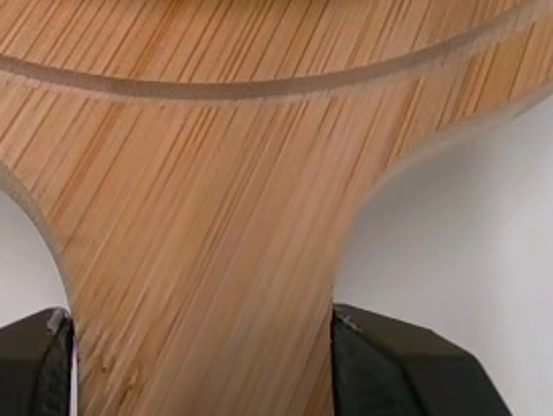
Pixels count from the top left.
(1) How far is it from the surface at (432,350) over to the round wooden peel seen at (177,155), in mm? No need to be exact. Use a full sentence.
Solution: The real-world distance between the surface at (432,350) and the round wooden peel seen at (177,155) is approximately 42 mm.
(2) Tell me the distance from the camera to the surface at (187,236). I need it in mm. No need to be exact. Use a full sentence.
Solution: The distance from the camera to the surface at (187,236) is 100 mm.
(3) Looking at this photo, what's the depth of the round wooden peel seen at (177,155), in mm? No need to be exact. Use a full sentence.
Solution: In camera coordinates, the round wooden peel seen at (177,155) has a depth of 105 mm.
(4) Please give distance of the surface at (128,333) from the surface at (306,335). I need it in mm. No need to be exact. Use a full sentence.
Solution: The Euclidean distance from the surface at (128,333) to the surface at (306,335) measures 21 mm.
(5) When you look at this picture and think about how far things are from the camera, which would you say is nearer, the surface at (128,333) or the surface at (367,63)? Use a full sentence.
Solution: For the surface at (128,333) versus the surface at (367,63), closer to the camera is the surface at (128,333).
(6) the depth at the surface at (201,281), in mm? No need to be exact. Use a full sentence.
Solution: Along the camera's viewing axis, the surface at (201,281) is 97 mm out.
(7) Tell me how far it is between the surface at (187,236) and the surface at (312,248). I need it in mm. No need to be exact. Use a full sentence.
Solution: The distance separating the surface at (187,236) and the surface at (312,248) is roughly 16 mm.
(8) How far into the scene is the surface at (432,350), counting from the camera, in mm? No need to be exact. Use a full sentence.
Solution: The surface at (432,350) is at a depth of 82 mm.
